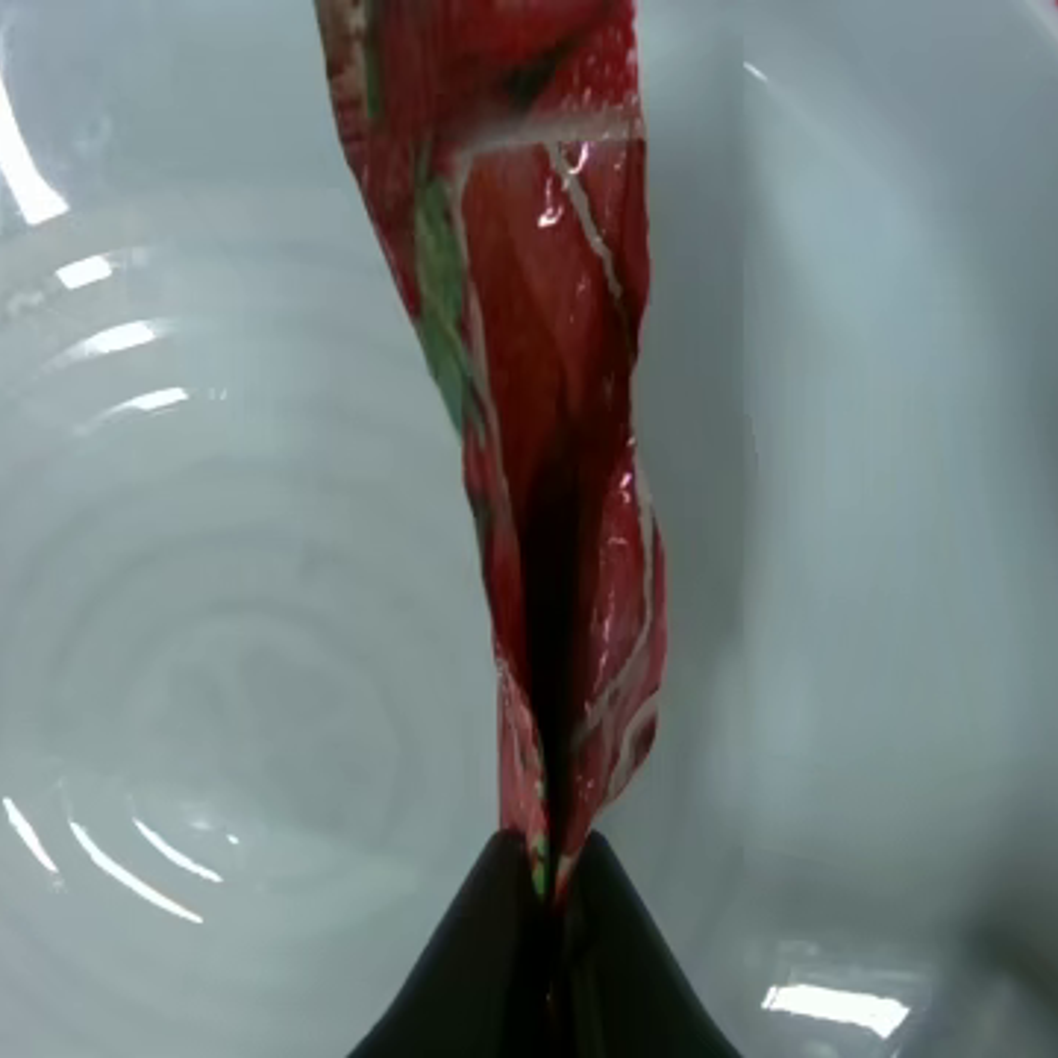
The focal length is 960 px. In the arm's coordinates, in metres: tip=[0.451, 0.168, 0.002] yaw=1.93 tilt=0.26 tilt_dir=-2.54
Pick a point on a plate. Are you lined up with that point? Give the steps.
Plate: pixel (57, 645)
Going straight down, the gripper lands at: (548, 843)
Error right in the picture: about -0.053 m
Error up in the picture: about 0.020 m
Picture right, in the arm's axes = (cos(yaw), sin(yaw)) = (cos(1.93), sin(1.93)) = (-0.352, 0.936)
Picture up, in the arm's axes = (-sin(yaw), cos(yaw)) = (-0.936, -0.352)
Move = error right * picture right + error up * picture up = -0.053 * (-0.352, 0.936) + 0.020 * (-0.936, -0.352) = (0.000, -0.057) m
Goal = tip + move = (0.451, 0.168) + (0.000, -0.057) = (0.451, 0.111) m
Length of the move = sqrt(0.000^2 + (-0.057)^2) = 0.057 m
Lined up (within 0.02 m)? 0.057 >= 0.02, so no
